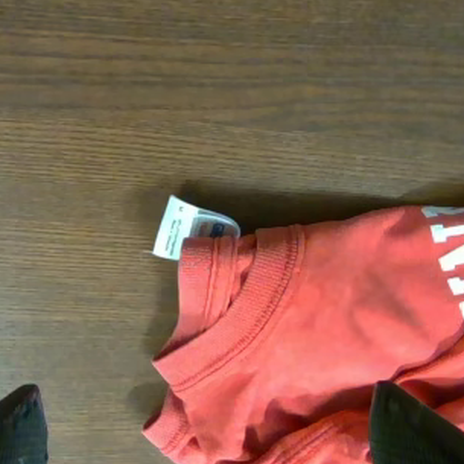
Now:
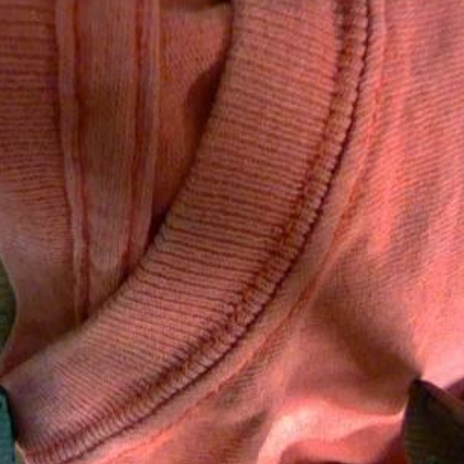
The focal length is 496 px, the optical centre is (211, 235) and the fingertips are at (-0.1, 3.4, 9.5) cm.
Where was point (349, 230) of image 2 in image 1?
[286, 312]
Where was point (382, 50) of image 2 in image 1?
[300, 261]
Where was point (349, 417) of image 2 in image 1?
[297, 388]
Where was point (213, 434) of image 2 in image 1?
[242, 376]
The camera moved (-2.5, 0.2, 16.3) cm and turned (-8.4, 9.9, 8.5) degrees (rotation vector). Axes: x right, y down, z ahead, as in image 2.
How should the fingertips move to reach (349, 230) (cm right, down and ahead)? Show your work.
In image 1: (286, 312)
Lens distortion: small
Corrected for the turn = (286, 312) rotated by (8.4, -9.9, -8.5) degrees = (205, 233)
Shift in x = 205 - 349 = -144 px
Pixels from centre = 205 - 211 = -6 px
Depth = (focal length * move right - pixels from centre * move ahead) / shift = (496 * (-2.5) - (-6) * 16.3) / (-144) = (-1240 - (-97.8)) / (-144) = -1142.2 / (-144) = 7.9 cm
Right of the camera = (x - centre x) * depth / focal length = (349 - 211) * 7.9 / 496 = 2.2 cm
Down from the camera = (y - centre y) * depth / focal length = (230 - 235) * 7.9 / 496 = -0.1 cm
From the fingertips = (right, down, depth) - fingertips = (2.2, -0.1, 7.9) - (-0.1, 3.4, 9.5) = (2.3, -3.5, -1.6) cm
Would closing now pinch that exact spot? no
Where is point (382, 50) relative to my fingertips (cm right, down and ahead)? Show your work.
In image 1: (300, 261)
Lens distortion: small
Corrected for the turn = (300, 261) rotated by (8.4, -9.9, -8.5) degrees = (211, 181)
Shift in x = 211 - 382 = -171 px
Pixels from centre = 211 - 211 = 0 px
Depth = (focal length * move right - pixels from centre * move ahead) / shift = (496 * (-2.5) - 0 * 16.3) / (-171) = (-1240 - 0) / (-171) = -1240 / (-171) = 7.3 cm
Right of the camera = (x - centre x) * depth / focal length = (382 - 211) * 7.3 / 496 = 2.5 cm
Down from the camera = (y - centre y) * depth / focal length = (50 - 235) * 7.3 / 496 = -2.7 cm
From the fingertips = (right, down, depth) - fingertips = (2.5, -2.7, 7.3) - (-0.1, 3.4, 9.5) = (2.6, -6.1, -2.2) cm
Would closing now pinch that exact spot? no
